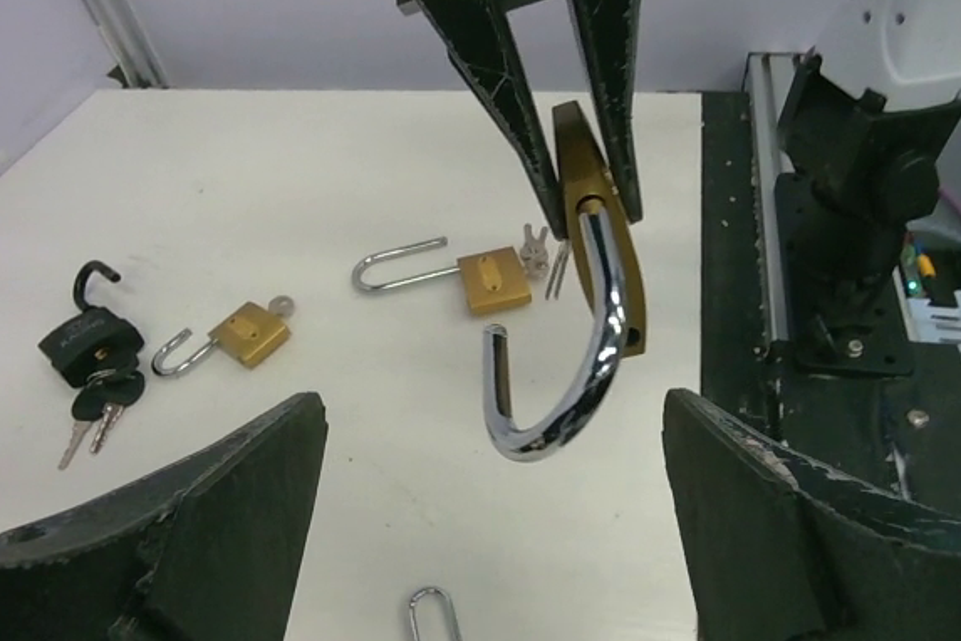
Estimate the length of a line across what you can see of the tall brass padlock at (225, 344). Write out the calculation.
Actual size ≈ 9.6 cm
Edges: (158, 373), (283, 321)
Apparent size = √((283 − 158)² + (373 − 321)²) = 135 px
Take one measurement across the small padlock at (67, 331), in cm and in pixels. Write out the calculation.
Actual size ≈ 5.4 cm
Edges: (39, 343), (113, 313)
Apparent size = √((113 − 39)² + (343 − 313)²) = 80 px
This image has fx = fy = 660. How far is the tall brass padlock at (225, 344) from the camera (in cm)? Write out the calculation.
Distance = focal length × actual size ÷ apparent size = 660 × 9.6 ÷ 135 = 46.9 cm
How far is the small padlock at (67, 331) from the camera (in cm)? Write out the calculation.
Distance = focal length × actual size ÷ apparent size = 660 × 5.4 ÷ 80 = 44.6 cm
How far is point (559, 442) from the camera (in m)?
0.14
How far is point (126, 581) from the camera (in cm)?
6.8
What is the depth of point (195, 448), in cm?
42.4
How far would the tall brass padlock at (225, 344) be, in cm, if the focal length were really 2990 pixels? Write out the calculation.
Distance = focal length × actual size ÷ apparent size = 2990 × 9.6 ÷ 135 = 212.6 cm
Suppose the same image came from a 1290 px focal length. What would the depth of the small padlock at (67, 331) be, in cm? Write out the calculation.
Distance = focal length × actual size ÷ apparent size = 1290 × 5.4 ÷ 80 = 87.1 cm
